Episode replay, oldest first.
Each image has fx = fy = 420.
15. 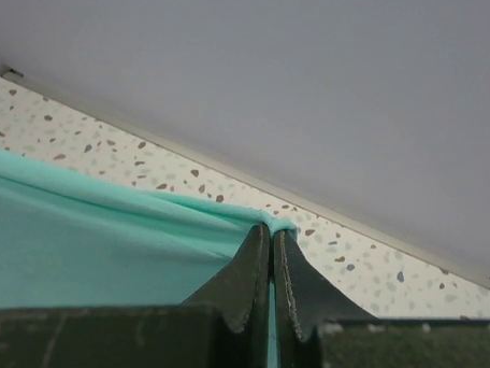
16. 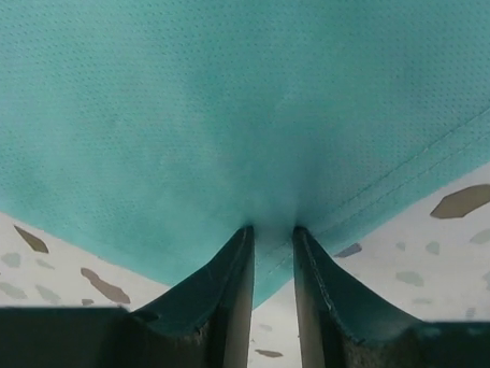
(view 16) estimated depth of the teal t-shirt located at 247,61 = 0.108 metres
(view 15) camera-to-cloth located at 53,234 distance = 0.188 metres
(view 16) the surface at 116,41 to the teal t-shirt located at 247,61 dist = 0.034 metres
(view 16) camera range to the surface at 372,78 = 0.106 metres
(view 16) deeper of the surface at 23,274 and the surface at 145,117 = the surface at 23,274
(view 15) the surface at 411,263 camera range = 0.739 metres
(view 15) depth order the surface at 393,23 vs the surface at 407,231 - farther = the surface at 407,231
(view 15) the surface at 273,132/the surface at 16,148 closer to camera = the surface at 273,132
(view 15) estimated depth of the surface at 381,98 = 0.578 metres
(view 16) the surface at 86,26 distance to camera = 0.110 metres
